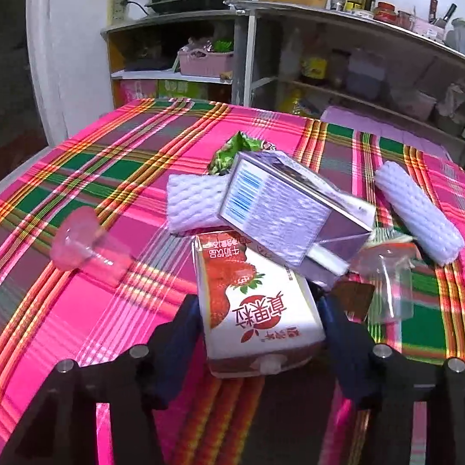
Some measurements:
(1) Does the strawberry carton located at (256, 304) have a width larger than 9.9 cm? Yes or no?
Solution: No.
(2) Work out how far the white foam sleeve located at (196, 205) is from the camera's viewpoint. Give it in cm. Answer in a sentence.
Solution: I'd estimate 16.7 cm.
(3) Depth-wise, the plaid cloth located at (49, 170) or the strawberry carton located at (256, 304): which comes first? Answer in a sentence.
Solution: I'd say the strawberry carton.
